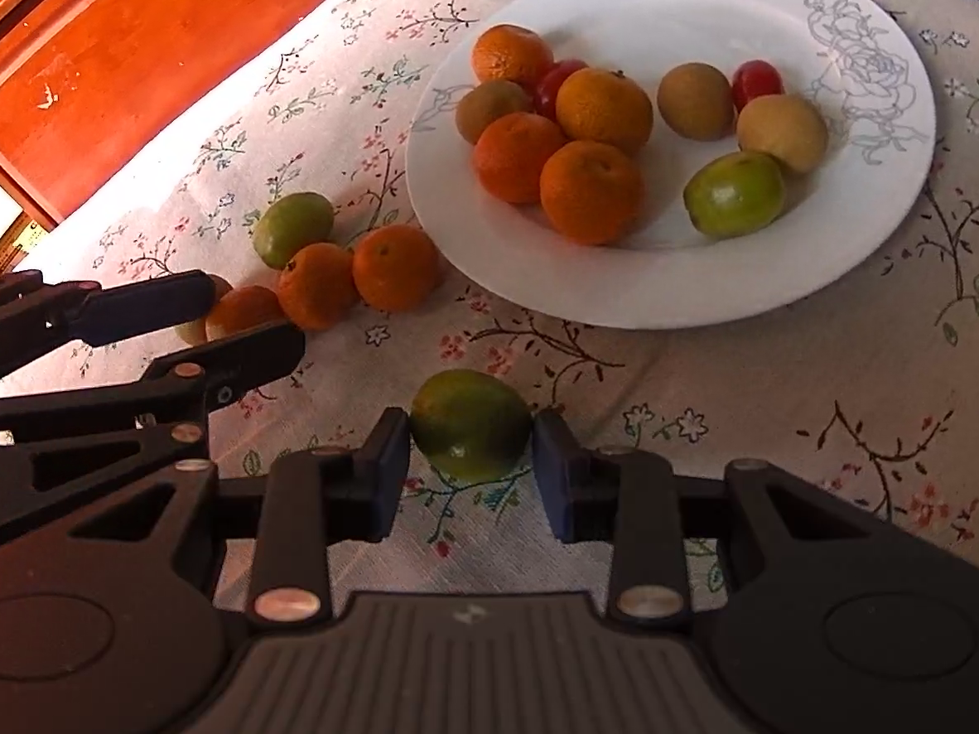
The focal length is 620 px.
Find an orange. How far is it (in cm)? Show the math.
Location: (593, 190)
Endpoints: (541, 193), (643, 193)
Size in pixels = 643 - 541 = 102 px
True size ≈ 3.1 cm
Distance from the camera = focal length * true size / size in pixels = 620 * 3.1 / 102 = 18.8 cm
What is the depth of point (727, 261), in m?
0.167
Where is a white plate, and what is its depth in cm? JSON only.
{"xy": [639, 15], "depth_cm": 25.3}
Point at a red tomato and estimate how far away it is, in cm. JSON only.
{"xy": [754, 79], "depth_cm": 18.6}
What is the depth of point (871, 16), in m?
0.189
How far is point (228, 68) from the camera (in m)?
0.394
